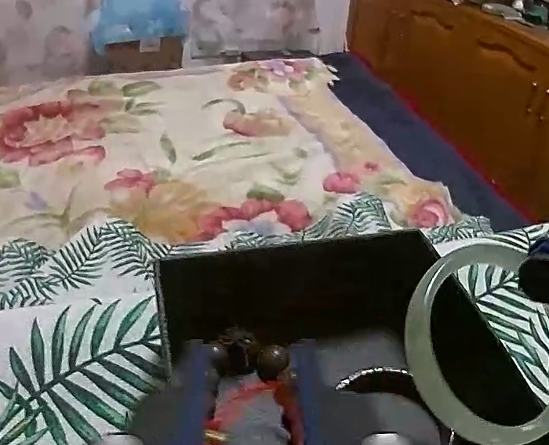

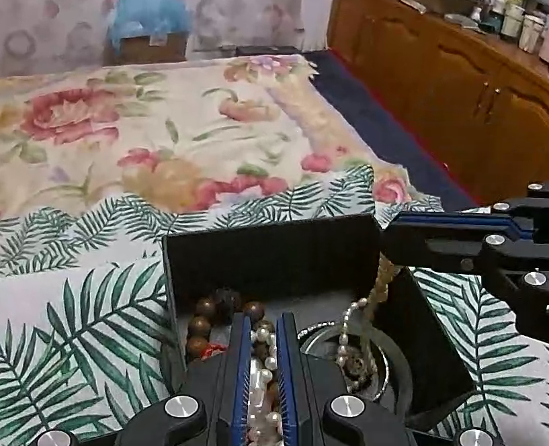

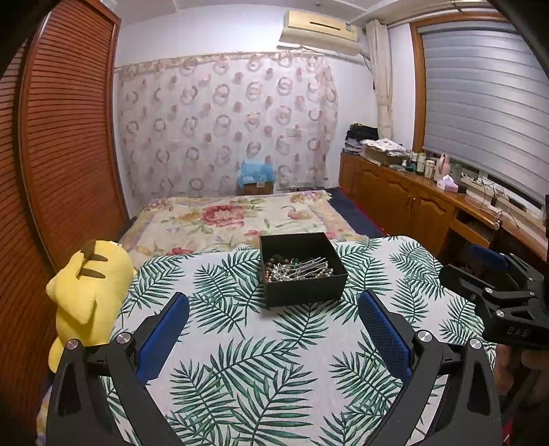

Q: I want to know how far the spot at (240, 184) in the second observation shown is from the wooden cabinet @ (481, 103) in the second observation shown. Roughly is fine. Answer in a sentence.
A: The wooden cabinet @ (481, 103) in the second observation shown lies at a distance from the spot at (240, 184) in the second observation shown of about 105 cm.
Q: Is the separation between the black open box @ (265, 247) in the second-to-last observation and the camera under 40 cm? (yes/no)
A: Yes.
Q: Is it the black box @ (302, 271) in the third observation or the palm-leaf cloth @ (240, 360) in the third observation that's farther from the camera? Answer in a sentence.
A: Of the pair the black box @ (302, 271) in the third observation and the palm-leaf cloth @ (240, 360) in the third observation, the one farther out is the black box.
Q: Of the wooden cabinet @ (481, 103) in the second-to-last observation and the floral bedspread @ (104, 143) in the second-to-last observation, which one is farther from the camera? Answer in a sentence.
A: Between the floral bedspread @ (104, 143) in the second-to-last observation and the wooden cabinet @ (481, 103) in the second-to-last observation, the greater distance from the camera belongs to the wooden cabinet.
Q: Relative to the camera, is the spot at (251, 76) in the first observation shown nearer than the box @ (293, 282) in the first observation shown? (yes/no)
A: No.
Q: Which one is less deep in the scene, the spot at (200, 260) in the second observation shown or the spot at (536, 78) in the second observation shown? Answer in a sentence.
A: Between the spot at (200, 260) in the second observation shown and the spot at (536, 78) in the second observation shown, the one closer to the camera is the spot at (200, 260) in the second observation shown.
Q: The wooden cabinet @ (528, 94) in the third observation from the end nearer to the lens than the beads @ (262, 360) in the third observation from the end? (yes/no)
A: No.
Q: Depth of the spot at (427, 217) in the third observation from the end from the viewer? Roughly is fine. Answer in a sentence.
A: The spot at (427, 217) in the third observation from the end is at a depth of 82 cm.
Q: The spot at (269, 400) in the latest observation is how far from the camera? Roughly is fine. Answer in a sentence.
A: The spot at (269, 400) in the latest observation appears at a camera distance of 19 cm.
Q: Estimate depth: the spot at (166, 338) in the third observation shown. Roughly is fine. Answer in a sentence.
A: The scene depth at the spot at (166, 338) in the third observation shown is 8 cm.
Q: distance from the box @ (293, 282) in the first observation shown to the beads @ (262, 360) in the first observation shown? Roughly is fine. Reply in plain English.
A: Straight-line distance, the box @ (293, 282) in the first observation shown to the beads @ (262, 360) in the first observation shown: 4 cm.
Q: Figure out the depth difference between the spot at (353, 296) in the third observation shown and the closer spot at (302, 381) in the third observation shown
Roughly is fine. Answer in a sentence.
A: The camera's distance to the spot at (353, 296) in the third observation shown is greater than its distance to the spot at (302, 381) in the third observation shown by 13 cm.
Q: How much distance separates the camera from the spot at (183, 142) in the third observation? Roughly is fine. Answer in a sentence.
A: The distance between the lens and the spot at (183, 142) in the third observation is 182 cm.
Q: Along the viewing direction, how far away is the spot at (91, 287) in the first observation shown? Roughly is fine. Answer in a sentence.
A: The spot at (91, 287) in the first observation shown is at a depth of 57 cm.
